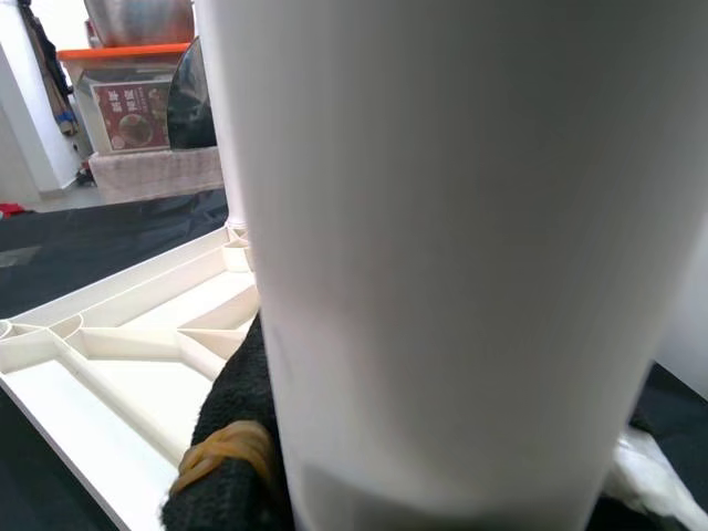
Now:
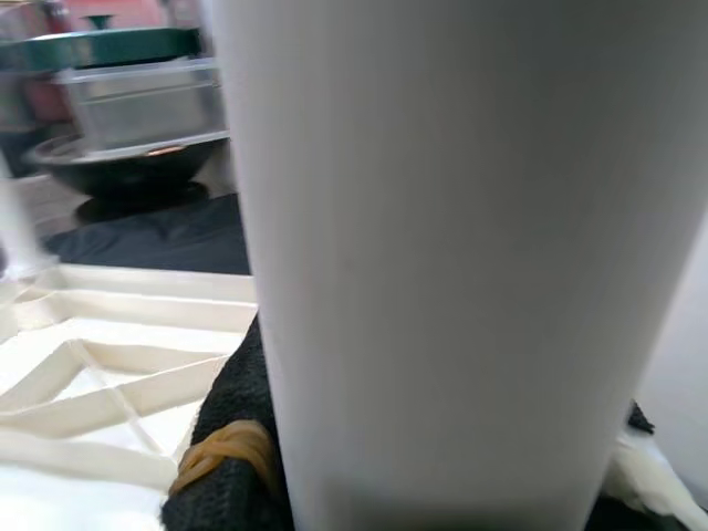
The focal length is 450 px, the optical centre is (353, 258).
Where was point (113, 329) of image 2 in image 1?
hidden
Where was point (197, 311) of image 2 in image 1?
hidden
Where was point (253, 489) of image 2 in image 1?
on the gripper
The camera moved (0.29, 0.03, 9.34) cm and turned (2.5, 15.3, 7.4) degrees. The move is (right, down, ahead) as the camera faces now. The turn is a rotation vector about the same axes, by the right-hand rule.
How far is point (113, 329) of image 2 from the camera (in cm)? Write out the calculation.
Same point in image 1: hidden, so can't triangulate
Depth ~ 39.3 cm
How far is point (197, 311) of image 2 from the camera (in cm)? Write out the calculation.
Same point in image 1: hidden, so can't triangulate
Depth ~ 39.9 cm
